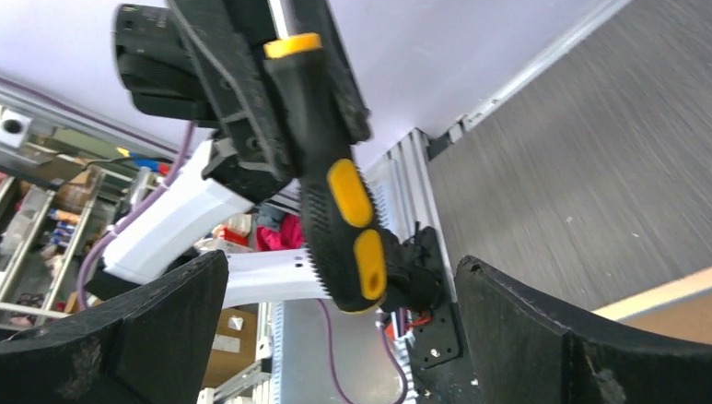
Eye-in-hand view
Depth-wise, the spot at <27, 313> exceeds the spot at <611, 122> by 246 centimeters.
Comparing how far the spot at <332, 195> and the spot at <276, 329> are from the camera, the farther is the spot at <276, 329>.
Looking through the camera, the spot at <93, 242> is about 354 centimeters away.
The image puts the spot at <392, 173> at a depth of 75 centimeters.
